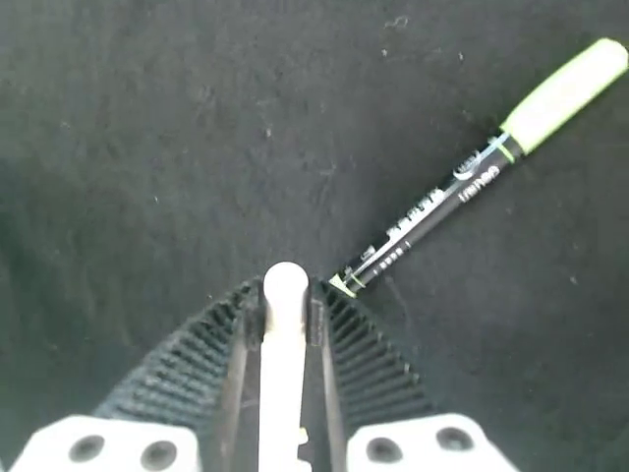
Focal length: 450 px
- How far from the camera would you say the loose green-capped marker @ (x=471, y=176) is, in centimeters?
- About 15.4 centimeters.
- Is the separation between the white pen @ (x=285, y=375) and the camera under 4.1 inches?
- Nope.
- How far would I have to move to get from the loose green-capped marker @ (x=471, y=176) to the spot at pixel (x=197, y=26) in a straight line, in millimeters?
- About 104 millimeters.
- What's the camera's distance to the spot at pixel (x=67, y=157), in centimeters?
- About 16.1 centimeters.
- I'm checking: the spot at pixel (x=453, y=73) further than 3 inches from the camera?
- Yep.
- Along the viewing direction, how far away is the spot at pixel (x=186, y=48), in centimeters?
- About 14.6 centimeters.
